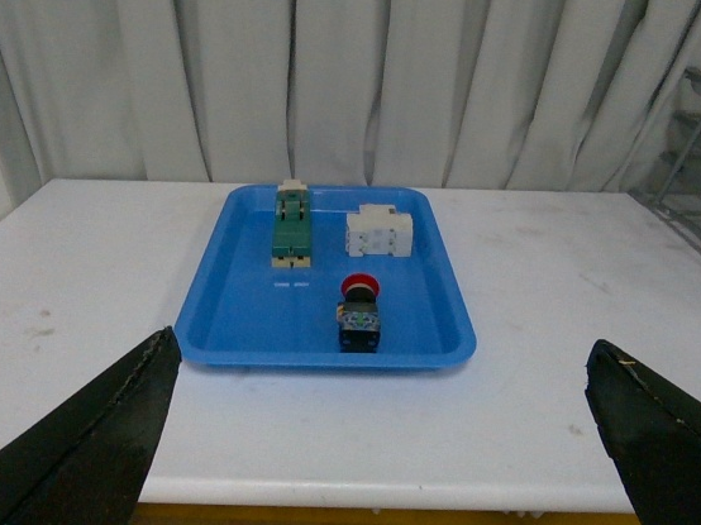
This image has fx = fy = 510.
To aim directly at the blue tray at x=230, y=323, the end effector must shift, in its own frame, down.
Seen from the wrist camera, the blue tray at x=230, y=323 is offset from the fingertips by 103 mm to the left.
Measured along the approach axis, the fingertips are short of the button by 273 mm.
